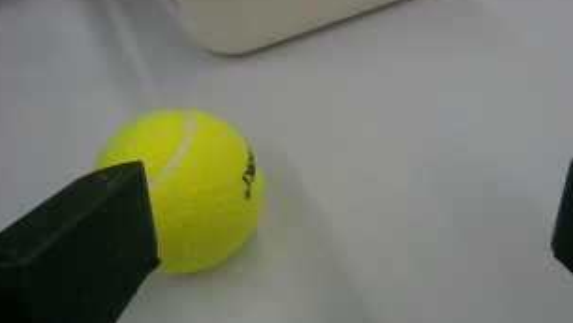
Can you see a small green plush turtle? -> no
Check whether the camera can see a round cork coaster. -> no
Depth of pixel (564,46) from the viewer? [centimeters] -> ~28.5 cm
Are the camera and pixel (62,12) separated by more than 46 cm? -> no
quick q: the ball under 30 cm from the cam? (Use "skip" if it's out of view.) -> yes
